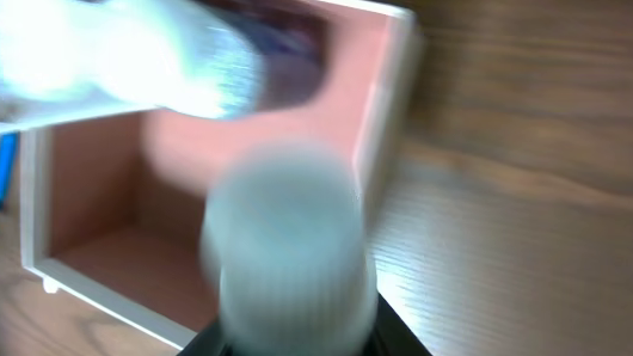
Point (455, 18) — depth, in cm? approx. 22 cm
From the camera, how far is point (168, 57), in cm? approx. 14 cm
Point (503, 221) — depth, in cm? approx. 23 cm
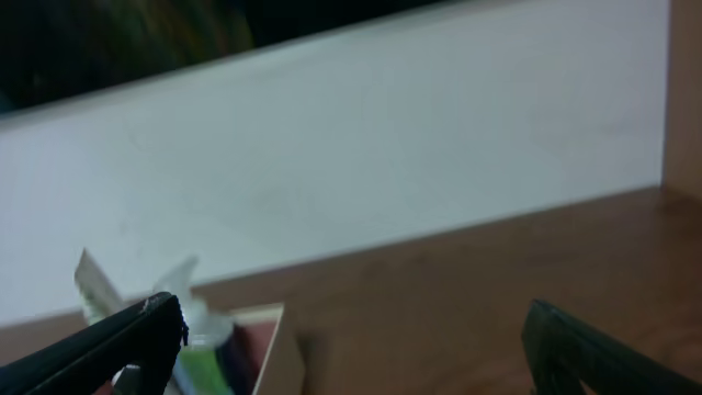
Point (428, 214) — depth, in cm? approx. 65 cm
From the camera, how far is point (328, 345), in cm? approx. 45 cm
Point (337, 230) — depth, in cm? approx. 66 cm
